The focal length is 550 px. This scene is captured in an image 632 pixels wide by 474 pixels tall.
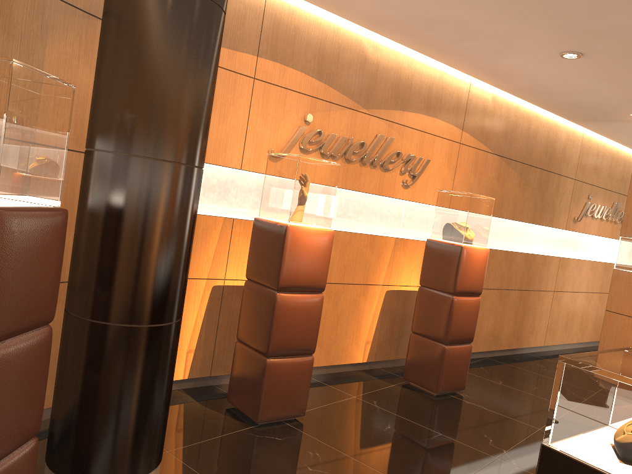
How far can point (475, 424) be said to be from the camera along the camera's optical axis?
15.5ft

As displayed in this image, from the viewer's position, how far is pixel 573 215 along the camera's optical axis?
8117 mm

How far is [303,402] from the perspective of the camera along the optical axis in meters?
4.20

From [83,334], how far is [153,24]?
1551 millimetres

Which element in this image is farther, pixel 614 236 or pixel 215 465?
pixel 614 236

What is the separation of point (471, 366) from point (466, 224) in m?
2.30

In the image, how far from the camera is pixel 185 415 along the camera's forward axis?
4006 mm

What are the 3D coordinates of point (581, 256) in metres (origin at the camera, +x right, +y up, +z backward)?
(4.12, -0.30, -8.48)

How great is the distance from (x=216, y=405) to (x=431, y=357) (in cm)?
221

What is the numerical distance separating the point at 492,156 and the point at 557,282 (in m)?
2.62

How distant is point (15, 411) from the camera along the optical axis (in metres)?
2.09

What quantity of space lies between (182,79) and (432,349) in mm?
3725

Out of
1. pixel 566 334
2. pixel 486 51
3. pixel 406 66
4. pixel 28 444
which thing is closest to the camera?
pixel 28 444

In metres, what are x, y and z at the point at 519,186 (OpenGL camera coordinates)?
(2.65, 0.66, -7.10)

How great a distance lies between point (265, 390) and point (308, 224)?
49.1 inches

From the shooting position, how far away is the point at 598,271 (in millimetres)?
8924

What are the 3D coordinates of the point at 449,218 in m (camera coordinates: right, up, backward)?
(1.31, 0.19, -5.38)

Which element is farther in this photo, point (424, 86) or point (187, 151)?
point (424, 86)

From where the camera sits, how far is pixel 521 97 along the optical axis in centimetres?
657

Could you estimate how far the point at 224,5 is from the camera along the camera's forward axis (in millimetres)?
2884

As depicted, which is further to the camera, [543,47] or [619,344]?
[619,344]

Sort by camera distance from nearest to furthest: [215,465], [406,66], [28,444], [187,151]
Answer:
[28,444]
[187,151]
[215,465]
[406,66]

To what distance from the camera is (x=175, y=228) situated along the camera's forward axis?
2.81 meters
